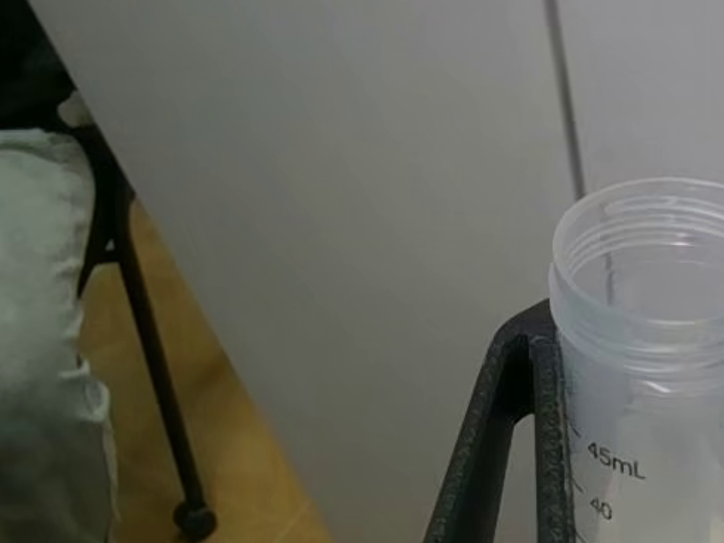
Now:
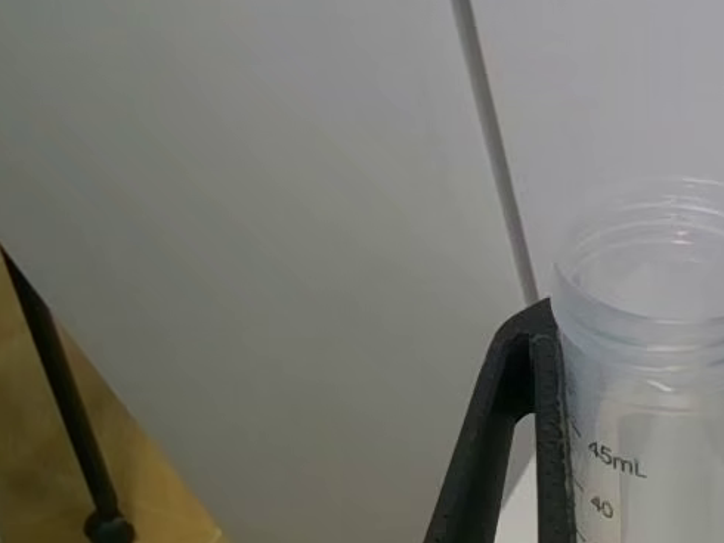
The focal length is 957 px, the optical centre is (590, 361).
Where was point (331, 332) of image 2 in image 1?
[446, 359]
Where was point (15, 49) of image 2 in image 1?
[245, 158]
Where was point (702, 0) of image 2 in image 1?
[714, 184]
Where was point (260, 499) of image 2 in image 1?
[358, 487]
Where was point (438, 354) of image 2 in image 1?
hidden
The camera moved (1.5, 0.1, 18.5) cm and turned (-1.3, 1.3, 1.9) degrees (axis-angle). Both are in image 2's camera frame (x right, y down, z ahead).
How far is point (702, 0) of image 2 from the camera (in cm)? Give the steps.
Match in image 1: (714, 184)
Lens distortion: small
Corrected for the turn = (714, 184) rotated by (1.3, -1.3, -1.9) degrees = (686, 158)
Parallax in y = 158 − 0 = 158 px
Pixels from centre = 158 − 361 = -203 px
Depth = (focal length × move down − pixels from centre × move ahead) / parallax = (957 × 0.1 − (-203) × 18.5) / 158 = (95.7 − (-3755.5)) / 158 = 3851.2 / 158 = 24.4 cm
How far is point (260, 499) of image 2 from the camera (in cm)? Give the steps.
Match in image 1: (358, 487)
Lens distortion: small
Corrected for the turn = (358, 487) rotated by (1.3, -1.3, -1.9) degrees = (340, 474)
Parallax in x = 340 − 260 = 80 px
Pixels from centre = 340 − 590 = -250 px
Depth = (focal length × move right − pixels from centre × move ahead) / parallax = (957 × 1.5 − (-250) × 18.5) / 80 = (1435.5 − (-4625)) / 80 = 6060.5 / 80 = 75.8 cm
